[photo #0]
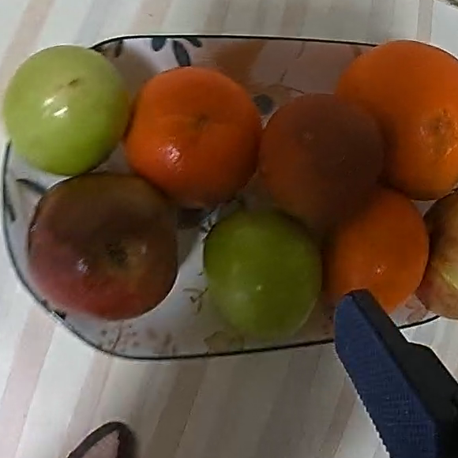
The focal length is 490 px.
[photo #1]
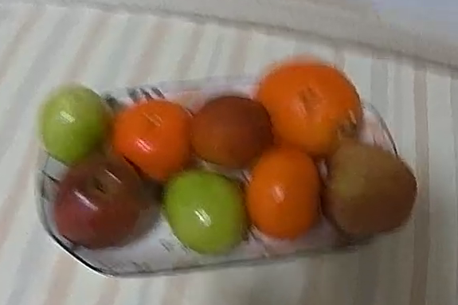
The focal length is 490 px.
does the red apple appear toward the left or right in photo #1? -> left
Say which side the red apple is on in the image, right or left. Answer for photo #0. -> left
